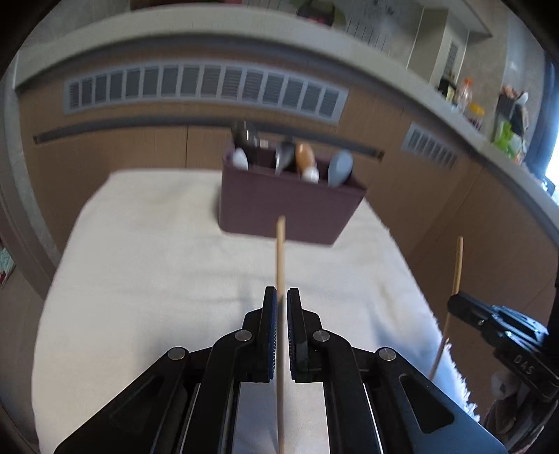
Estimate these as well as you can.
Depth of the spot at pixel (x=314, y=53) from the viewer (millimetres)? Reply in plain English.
The spot at pixel (x=314, y=53) has a depth from the camera of 284 millimeters.

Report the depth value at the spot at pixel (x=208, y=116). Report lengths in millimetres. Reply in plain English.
The estimated depth of the spot at pixel (x=208, y=116) from the camera is 347 millimeters.

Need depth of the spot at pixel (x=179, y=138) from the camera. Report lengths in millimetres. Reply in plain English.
From the viewpoint of this photo, the spot at pixel (x=179, y=138) is 362 millimeters away.

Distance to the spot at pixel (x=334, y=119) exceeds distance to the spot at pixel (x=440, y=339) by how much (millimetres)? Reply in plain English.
The distance from the camera to the spot at pixel (x=334, y=119) minus the distance to the spot at pixel (x=440, y=339) comes out to 174 millimeters.

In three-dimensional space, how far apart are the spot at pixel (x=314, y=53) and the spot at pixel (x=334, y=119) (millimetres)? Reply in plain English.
The straight-line distance between the spot at pixel (x=314, y=53) and the spot at pixel (x=334, y=119) is 151 millimeters.

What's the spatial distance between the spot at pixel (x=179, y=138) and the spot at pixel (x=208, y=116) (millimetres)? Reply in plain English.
Between the spot at pixel (x=179, y=138) and the spot at pixel (x=208, y=116), the distance is 74 millimeters.

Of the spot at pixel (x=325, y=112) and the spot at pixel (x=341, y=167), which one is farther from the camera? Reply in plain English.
Measured from the camera, the farther of the spot at pixel (x=341, y=167) and the spot at pixel (x=325, y=112) is the spot at pixel (x=325, y=112).

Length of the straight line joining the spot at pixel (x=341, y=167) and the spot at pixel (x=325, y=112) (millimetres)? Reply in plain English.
The real-world distance between the spot at pixel (x=341, y=167) and the spot at pixel (x=325, y=112) is approximately 176 millimeters.

